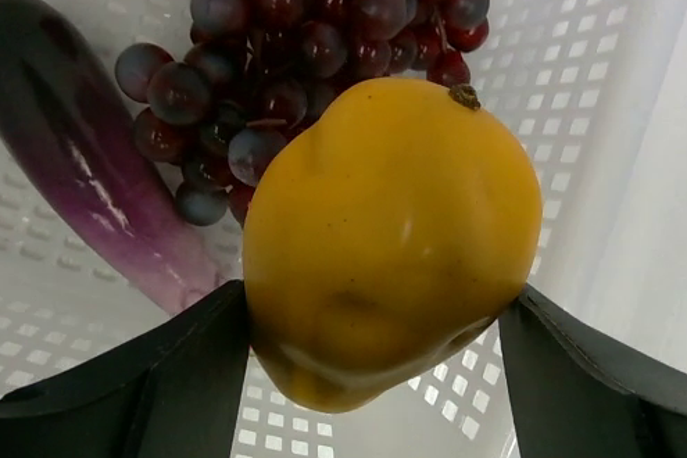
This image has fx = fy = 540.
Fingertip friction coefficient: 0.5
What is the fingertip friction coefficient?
The fingertip friction coefficient is 0.5.

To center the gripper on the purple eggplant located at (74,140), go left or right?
Left

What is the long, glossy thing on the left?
A purple eggplant

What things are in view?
A lumpy yellow fruit-like object, a bunch of dark red grapes, an eggplant, a white perforated basket and dark gripper fingers.

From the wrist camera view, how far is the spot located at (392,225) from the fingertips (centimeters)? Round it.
5 centimeters

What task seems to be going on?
Picking or placing produce

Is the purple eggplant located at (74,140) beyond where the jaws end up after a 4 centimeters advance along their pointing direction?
Yes

